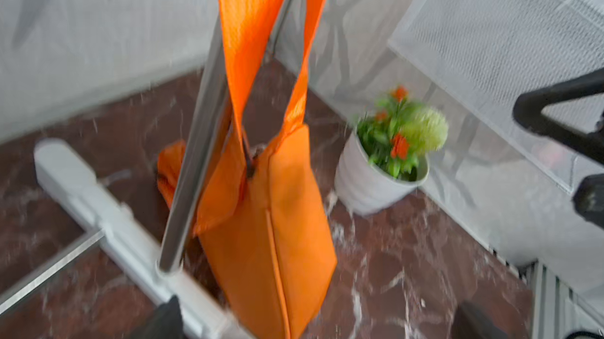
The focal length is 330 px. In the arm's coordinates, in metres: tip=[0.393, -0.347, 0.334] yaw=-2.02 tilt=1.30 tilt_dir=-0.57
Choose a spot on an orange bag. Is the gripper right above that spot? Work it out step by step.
Orange bag: at (287, 240)
Going straight down, the gripper lands: below the picture
Error right in the picture ≈ 0.025 m
Error up in the picture ≈ 0.088 m
Picture right, in the arm's axes = (cos(yaw), sin(yaw)) = (cos(-2.02), sin(-2.02)) = (-0.434, -0.901)
Picture up, in the arm's axes = (-sin(yaw), cos(yaw)) = (0.901, -0.434)
Move = error right * picture right + error up * picture up = 0.025 * (-0.434, -0.901) + 0.088 * (0.901, -0.434) = (0.068, -0.061) m
Target = tip + move = (0.393, -0.347) + (0.068, -0.061) = (0.461, -0.408) m
Distance to move = sqrt(0.068^2 + (-0.061)^2) = 0.091 m
Lined up (within 0.02 m)? 0.091 >= 0.02, so no
